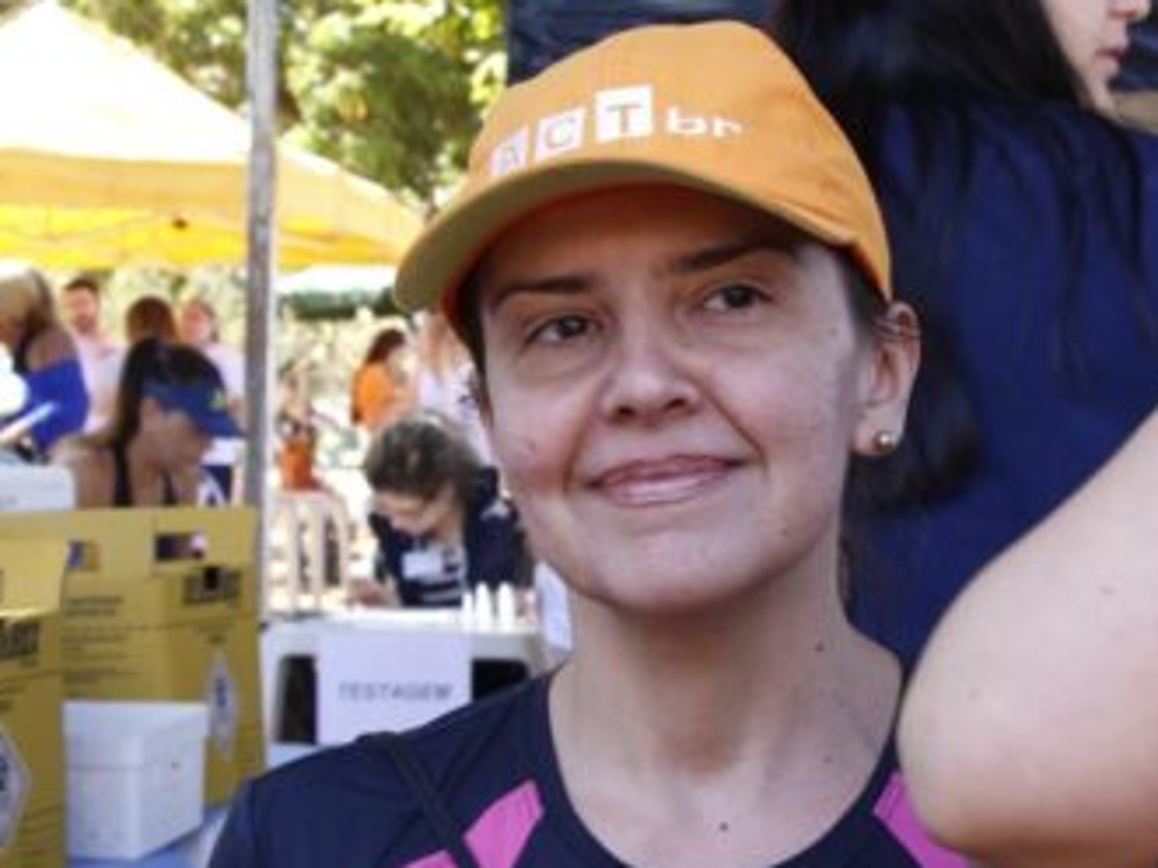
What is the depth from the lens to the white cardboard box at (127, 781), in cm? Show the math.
Opposite edges: (136, 702), (136, 860)
True span across the view ≈ 20.5 cm
Apparent span = 860 − 702 = 158 px
Focal length ≈ 2350 px
Distance from the camera = focal length × true span / apparent span = 2350 × 20.5 / 158 = 304.9 cm
